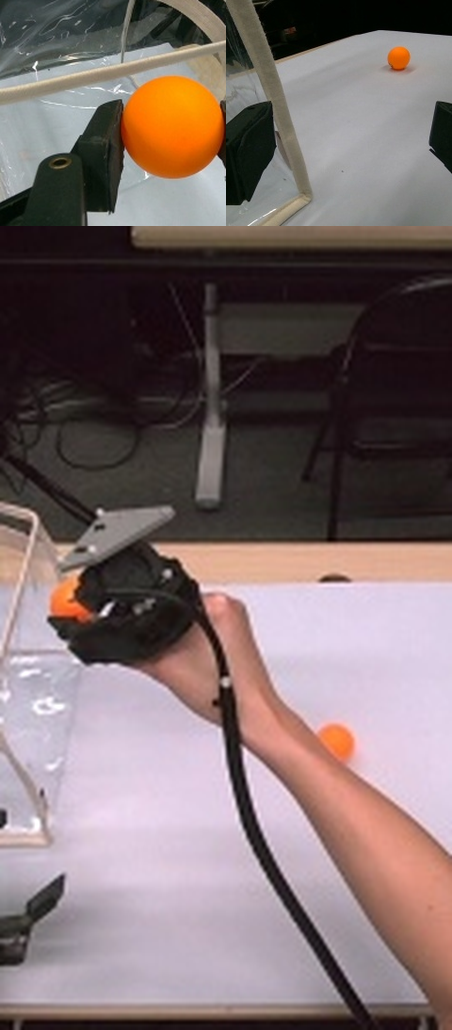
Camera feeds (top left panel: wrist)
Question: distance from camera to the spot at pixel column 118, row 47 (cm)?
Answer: 42.6cm.

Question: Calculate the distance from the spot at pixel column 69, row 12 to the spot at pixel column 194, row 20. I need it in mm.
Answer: 150mm.

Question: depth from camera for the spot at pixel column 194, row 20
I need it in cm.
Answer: 29.7cm.

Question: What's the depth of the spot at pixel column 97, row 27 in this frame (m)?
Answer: 0.348m.

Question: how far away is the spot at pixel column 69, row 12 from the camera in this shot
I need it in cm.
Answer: 29.9cm.

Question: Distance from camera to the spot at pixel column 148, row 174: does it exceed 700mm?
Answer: No.

